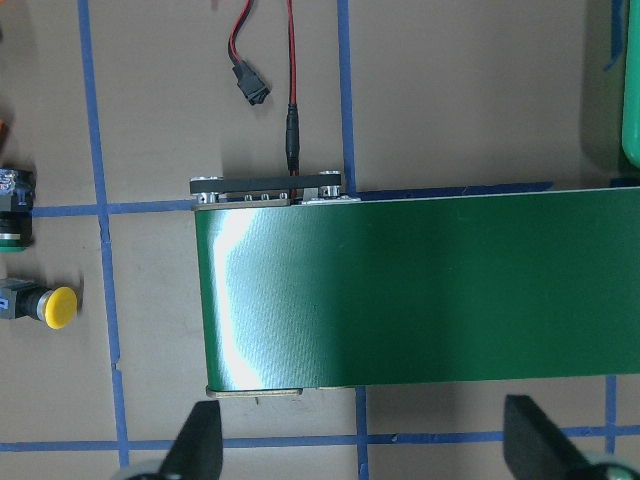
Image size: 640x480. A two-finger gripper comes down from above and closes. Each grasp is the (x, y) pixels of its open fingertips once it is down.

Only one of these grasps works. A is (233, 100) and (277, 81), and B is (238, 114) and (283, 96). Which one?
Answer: A

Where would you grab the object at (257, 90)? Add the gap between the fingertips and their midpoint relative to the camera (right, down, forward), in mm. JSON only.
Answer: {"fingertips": [[230, 94], [268, 68]], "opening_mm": 42, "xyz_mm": [-67, -146, 424]}

